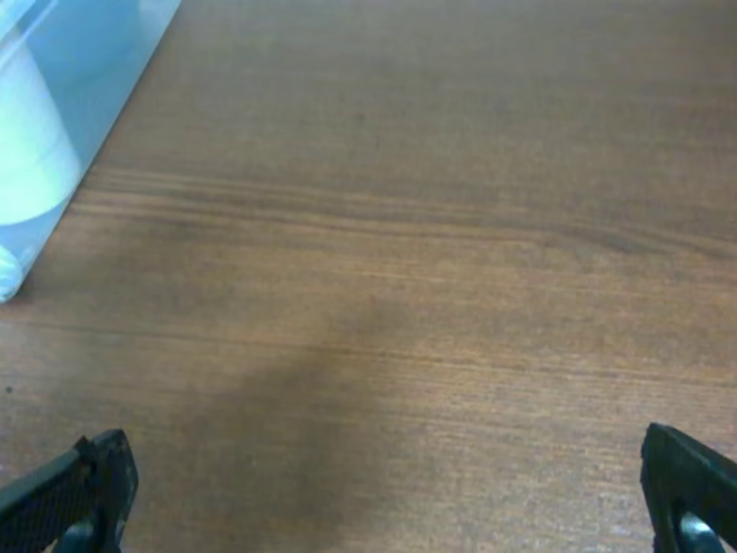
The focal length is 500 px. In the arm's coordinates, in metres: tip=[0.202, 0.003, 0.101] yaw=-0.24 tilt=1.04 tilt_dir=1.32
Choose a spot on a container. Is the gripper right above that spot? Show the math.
Container: pixel (16, 71)
Where the gripper would land: (366, 540)
Error right in the picture ≈ -0.158 m
Error up in the picture ≈ 0.168 m
Picture right, in the arm's axes = (cos(yaw), sin(yaw)) = (cos(-0.24), sin(-0.24)) = (0.971, -0.238)
Picture up, in the arm's axes = (-sin(yaw), cos(yaw)) = (0.238, 0.971)
Move = error right · picture right + error up · picture up = -0.158 · (0.971, -0.238) + 0.168 · (0.238, 0.971) = (-0.113, 0.201) m
Target = tip + move = (0.202, 0.003) + (-0.113, 0.201) = (0.089, 0.204) m
Length of the move = √((-0.113)² + 0.201²) = 0.231 m
Lined up (within 0.02 m)? 0.231 ≥ 0.02, so no
